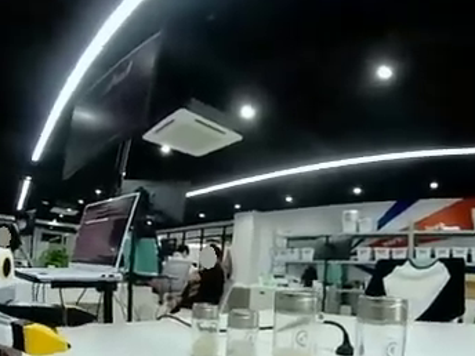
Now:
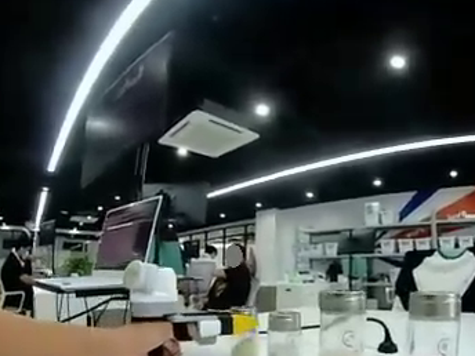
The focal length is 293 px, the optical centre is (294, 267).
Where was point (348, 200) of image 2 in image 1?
[327, 207]
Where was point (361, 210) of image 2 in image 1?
[339, 217]
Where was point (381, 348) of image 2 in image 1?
[339, 350]
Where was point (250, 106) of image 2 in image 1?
[236, 108]
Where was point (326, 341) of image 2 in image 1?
[280, 340]
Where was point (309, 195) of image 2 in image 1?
[289, 199]
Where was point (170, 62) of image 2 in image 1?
[158, 60]
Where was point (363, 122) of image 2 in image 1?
[347, 130]
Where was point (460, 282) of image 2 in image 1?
[429, 291]
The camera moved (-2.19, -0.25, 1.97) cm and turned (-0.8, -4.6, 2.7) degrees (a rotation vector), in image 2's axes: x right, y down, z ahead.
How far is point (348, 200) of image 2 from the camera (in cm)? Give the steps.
Match in image 1: (327, 207)
Lens distortion: small
With the camera's turn undone = (327, 207) rotated by (0.8, 4.6, -2.7) degrees = (348, 200)
Shift in x = 348 - 348 = 0 px, too small to triangulate
Depth by eye ≈ 574.7 cm
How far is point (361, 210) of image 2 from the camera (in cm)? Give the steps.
Match in image 1: (339, 217)
Lens distortion: small
With the camera's turn undone = (339, 217) rotated by (0.8, 4.6, -2.7) degrees = (361, 209)
Shift in y = 209 - 210 = -1 px, too small to triangulate
Depth by eye ≈ 563.8 cm
